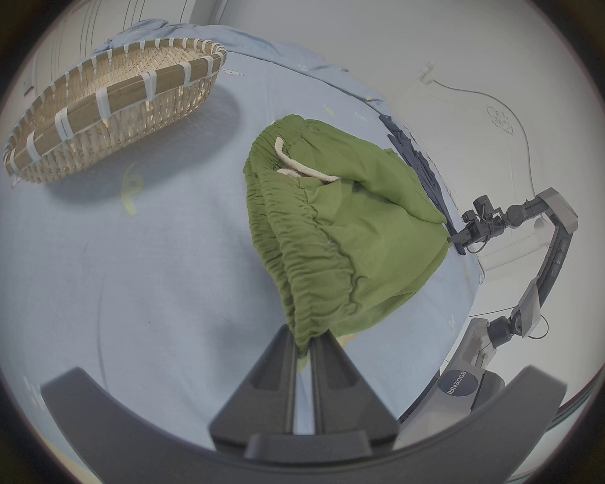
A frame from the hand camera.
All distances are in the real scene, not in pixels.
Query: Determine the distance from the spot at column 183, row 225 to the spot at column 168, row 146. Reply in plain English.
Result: About 9 cm apart.
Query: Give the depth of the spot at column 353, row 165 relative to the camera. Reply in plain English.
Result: About 16 cm.
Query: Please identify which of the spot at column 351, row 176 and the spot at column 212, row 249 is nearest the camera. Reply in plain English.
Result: The closer one is the spot at column 212, row 249.
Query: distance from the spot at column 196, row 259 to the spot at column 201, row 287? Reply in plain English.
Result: Around 2 cm, point to point.
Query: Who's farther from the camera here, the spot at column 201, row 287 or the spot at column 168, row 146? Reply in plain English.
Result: I'd go with the spot at column 168, row 146.
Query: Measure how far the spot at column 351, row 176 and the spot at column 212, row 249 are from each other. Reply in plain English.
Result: About 15 cm apart.
